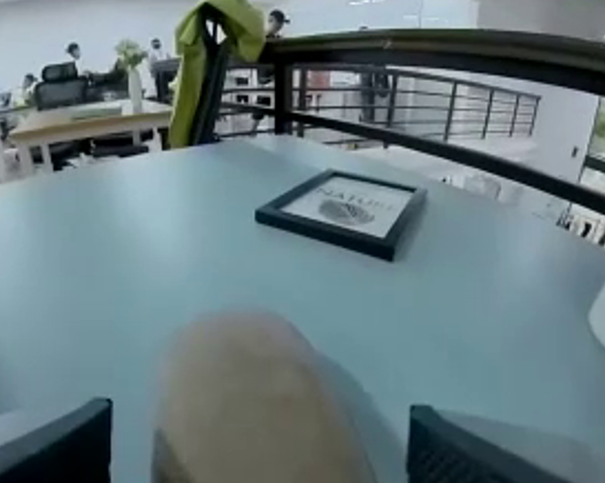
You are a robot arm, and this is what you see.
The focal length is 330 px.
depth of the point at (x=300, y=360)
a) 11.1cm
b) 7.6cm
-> a) 11.1cm
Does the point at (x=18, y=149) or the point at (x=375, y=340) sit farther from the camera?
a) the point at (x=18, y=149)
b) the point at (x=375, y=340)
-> a) the point at (x=18, y=149)
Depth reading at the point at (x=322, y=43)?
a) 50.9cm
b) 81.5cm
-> b) 81.5cm
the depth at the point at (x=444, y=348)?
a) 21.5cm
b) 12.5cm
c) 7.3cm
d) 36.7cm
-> a) 21.5cm
